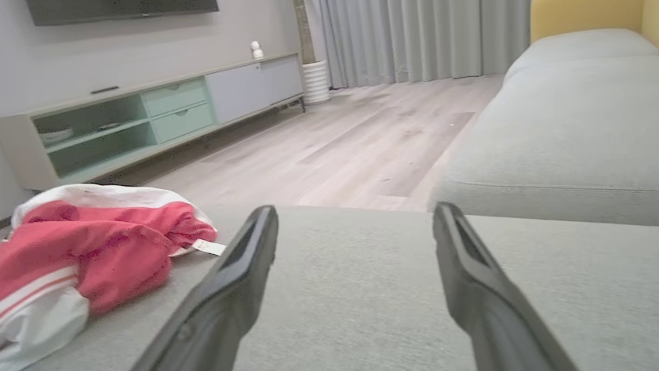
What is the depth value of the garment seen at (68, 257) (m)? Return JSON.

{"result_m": 0.38}

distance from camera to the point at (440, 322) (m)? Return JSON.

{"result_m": 0.27}

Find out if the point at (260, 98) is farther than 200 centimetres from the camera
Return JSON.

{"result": true}

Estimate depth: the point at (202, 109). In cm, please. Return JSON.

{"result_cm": 247}

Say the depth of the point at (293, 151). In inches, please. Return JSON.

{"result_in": 89}

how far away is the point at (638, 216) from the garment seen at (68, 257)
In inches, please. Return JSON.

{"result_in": 27}

